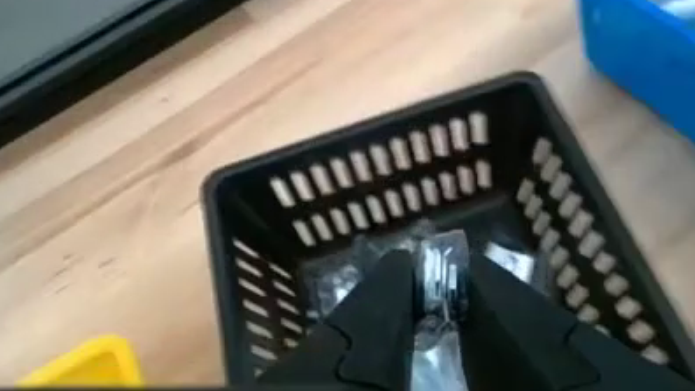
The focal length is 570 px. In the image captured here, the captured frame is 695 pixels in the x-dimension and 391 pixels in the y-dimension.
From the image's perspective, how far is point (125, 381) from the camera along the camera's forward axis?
0.152m

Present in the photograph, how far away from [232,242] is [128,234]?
8.7cm

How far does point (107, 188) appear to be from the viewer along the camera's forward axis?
0.835 ft

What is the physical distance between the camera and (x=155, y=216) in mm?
243

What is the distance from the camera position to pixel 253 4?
293 millimetres

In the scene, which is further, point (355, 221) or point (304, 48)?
point (304, 48)

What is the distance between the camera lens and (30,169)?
0.881ft

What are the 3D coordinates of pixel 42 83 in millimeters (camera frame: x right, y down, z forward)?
(-139, -52, 267)

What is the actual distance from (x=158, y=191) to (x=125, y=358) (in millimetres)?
107

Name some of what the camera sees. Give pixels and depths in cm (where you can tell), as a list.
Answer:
- yellow bin (83, 367): 15.5 cm
- black bin (346, 177): 19.1 cm
- small silver tube (436, 277)

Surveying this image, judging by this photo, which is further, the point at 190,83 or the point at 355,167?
the point at 190,83

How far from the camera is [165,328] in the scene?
0.713ft

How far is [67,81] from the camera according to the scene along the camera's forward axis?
274 millimetres

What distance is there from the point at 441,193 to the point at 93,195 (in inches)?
5.99

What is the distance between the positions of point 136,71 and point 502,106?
0.621 feet

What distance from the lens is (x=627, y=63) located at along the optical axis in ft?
0.687

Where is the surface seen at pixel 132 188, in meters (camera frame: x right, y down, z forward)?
(-0.093, -0.003, 0.252)

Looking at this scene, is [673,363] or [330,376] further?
[673,363]
